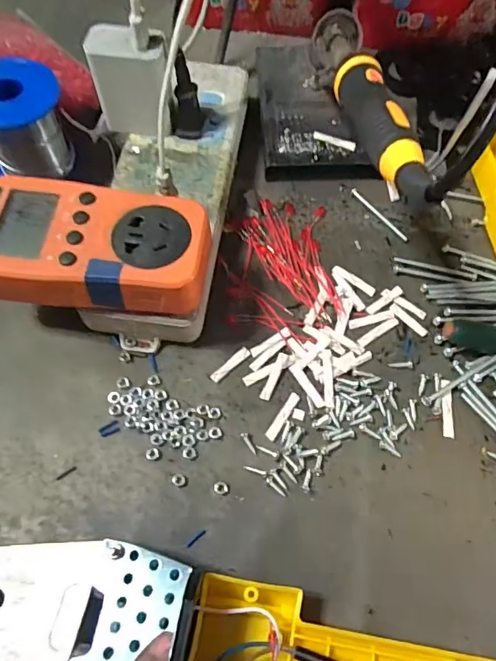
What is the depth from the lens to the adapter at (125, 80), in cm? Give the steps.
Edges: (125, 25), (125, 134)
Physical size parallel to the image plane ≈ 7.1 cm
Apparent size = 134 - 25 = 109 px
Focal length ≈ 480 px
Distance from the camera = focal length · physical size / apparent size = 480 · 7.1 / 109 = 31.3 cm
